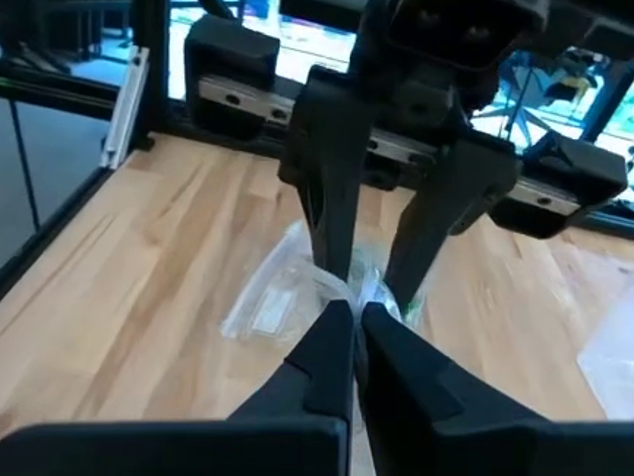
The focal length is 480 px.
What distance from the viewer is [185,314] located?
1.300 ft

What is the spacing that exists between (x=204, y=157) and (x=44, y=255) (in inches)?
9.57

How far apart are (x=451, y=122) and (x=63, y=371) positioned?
0.306 meters

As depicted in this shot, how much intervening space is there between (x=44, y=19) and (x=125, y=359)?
8.203 feet

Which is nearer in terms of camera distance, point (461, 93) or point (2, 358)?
point (461, 93)

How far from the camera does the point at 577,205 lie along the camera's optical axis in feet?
0.667

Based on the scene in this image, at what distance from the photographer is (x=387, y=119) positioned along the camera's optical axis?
7.63 inches

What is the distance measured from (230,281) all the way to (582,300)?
0.385m

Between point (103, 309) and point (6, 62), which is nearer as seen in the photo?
point (103, 309)

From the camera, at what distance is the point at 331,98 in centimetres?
17.3

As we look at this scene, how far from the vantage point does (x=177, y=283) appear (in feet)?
1.382

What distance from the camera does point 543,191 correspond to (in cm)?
20.3

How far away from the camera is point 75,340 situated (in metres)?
0.353

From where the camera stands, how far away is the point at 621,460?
0.036 metres

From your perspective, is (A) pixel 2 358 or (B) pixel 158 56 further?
(B) pixel 158 56

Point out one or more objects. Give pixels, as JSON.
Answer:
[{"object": "bag", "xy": [311, 292]}]

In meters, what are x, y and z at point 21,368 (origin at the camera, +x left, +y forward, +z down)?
(0.207, 0.326, 0.091)

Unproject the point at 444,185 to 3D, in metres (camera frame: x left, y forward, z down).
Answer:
(-0.048, 0.179, -0.020)
